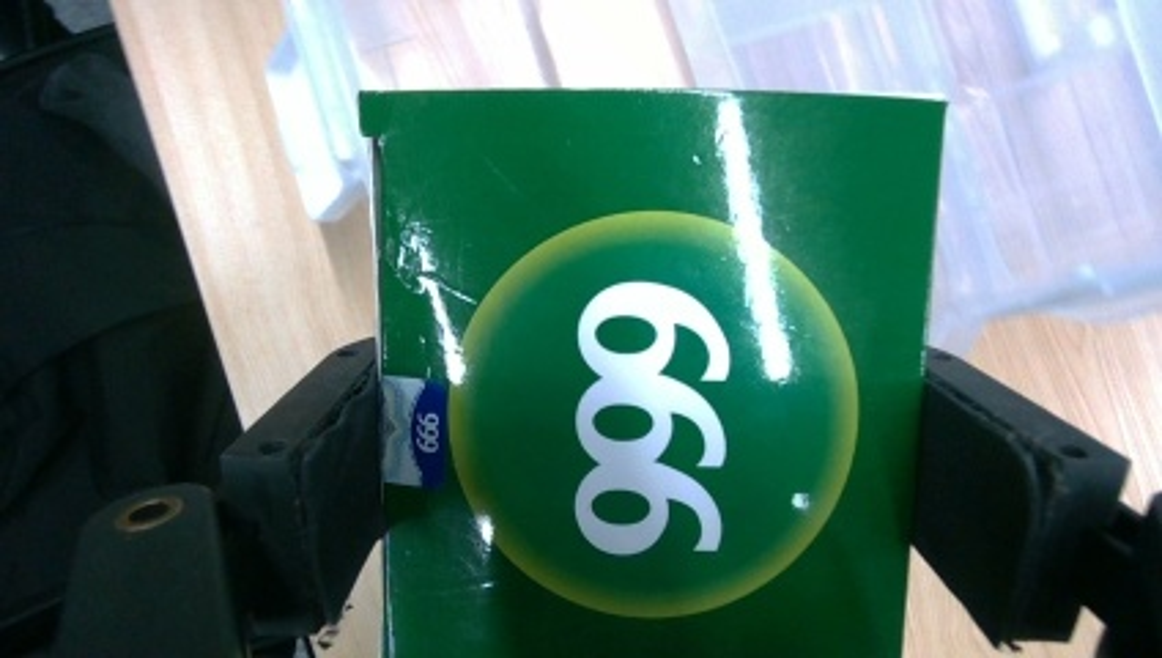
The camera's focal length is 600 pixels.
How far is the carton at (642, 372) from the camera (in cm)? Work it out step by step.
Actual span: about 7.2 cm
Opposite edges: (381, 374), (920, 371)
Span in the image = sqrt((920 - 381)^2 + (374 - 371)^2) = 539 px
Depth = focal length * actual span / span in the image = 600 * 7.2 / 539 = 8.0 cm
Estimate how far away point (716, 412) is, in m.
0.079
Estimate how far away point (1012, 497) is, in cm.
6.5
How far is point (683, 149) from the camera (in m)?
0.075
